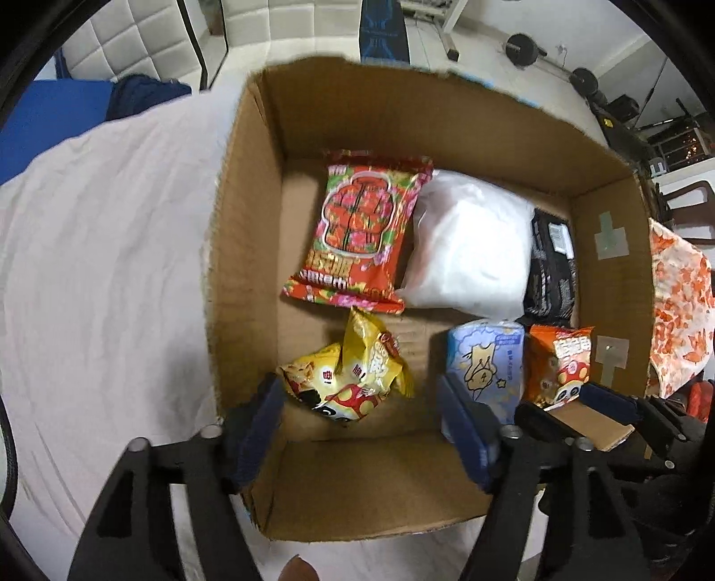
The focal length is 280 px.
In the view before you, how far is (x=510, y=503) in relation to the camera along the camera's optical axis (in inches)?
1.84

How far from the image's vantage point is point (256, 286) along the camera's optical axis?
0.155 meters

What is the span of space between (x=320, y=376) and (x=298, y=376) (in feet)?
0.045

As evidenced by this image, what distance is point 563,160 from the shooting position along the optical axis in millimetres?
168

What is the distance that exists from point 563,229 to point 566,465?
246 millimetres

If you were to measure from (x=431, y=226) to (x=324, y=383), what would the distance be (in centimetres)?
12.2

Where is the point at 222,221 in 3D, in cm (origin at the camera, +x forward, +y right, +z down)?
(10.5, -5.9, -3.5)

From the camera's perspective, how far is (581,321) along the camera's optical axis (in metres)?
0.232

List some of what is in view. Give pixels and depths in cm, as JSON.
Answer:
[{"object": "yellow bag", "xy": [346, 382], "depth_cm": 16.2}]

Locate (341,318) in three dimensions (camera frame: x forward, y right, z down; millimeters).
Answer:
(213, -14, 13)

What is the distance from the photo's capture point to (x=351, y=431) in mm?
207

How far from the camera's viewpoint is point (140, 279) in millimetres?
186

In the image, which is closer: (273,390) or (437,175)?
(273,390)

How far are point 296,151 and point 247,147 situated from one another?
8.1 cm

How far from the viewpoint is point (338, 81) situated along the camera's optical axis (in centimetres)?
11.7

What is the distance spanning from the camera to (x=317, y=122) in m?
0.156

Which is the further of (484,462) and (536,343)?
(536,343)

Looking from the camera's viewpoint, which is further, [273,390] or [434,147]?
[434,147]
